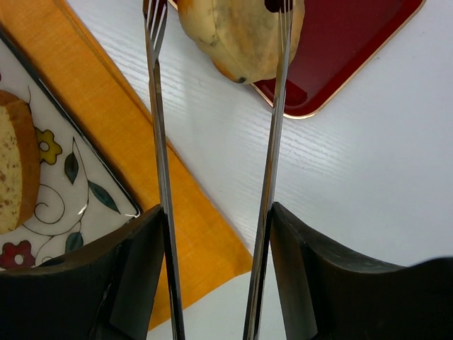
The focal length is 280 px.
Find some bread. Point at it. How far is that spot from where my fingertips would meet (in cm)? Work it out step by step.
Where the fingertips would meet: at (218, 208), depth ≈ 14.9 cm
Bread: at (19, 152), depth ≈ 21.8 cm
Forward = object depth − fingertip depth = 21.8 − 14.9 = 6.9 cm
Right of the fingertips ≈ -15.9 cm
Down from the fingertips ≈ -3.5 cm
Total distance = √(forward² + right² + down²) = √(6.9² + (-15.9)² + (-3.5)²) = 17.7 cm
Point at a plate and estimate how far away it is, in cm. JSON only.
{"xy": [83, 203], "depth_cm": 25.3}
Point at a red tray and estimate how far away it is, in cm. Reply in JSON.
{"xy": [345, 32], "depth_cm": 24.6}
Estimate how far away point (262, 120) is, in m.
0.260
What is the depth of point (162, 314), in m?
0.290
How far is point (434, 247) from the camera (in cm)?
29.9
